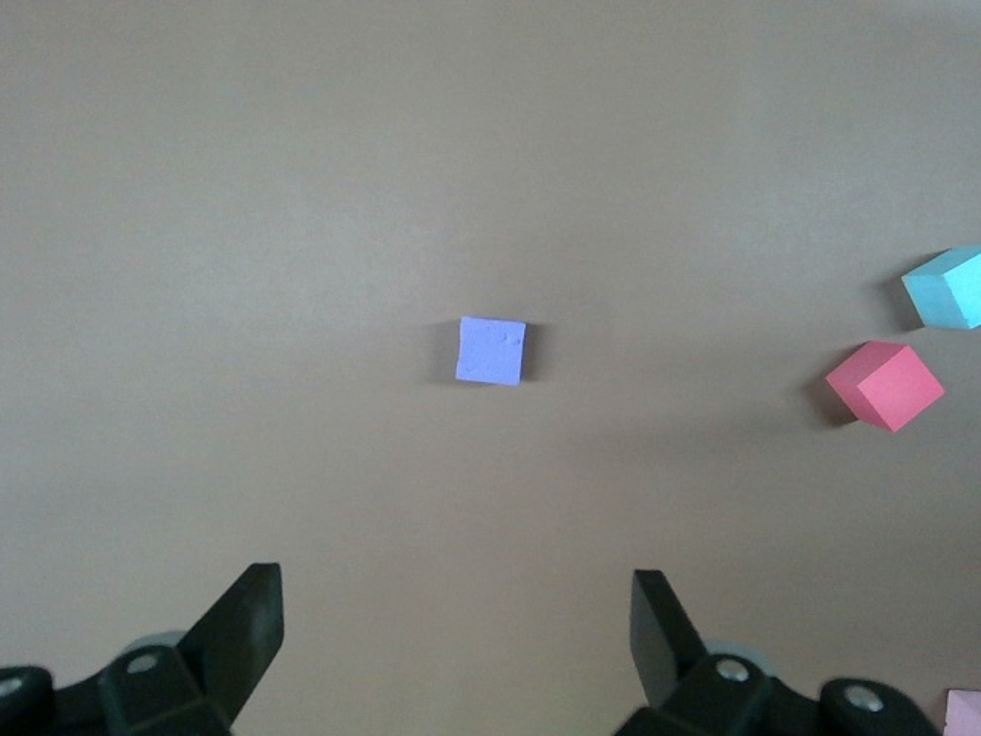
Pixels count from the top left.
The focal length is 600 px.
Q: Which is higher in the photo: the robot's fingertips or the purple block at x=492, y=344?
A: the purple block at x=492, y=344
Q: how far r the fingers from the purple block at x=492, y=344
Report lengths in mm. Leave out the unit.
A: 406
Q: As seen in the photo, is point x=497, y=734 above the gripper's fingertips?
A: no
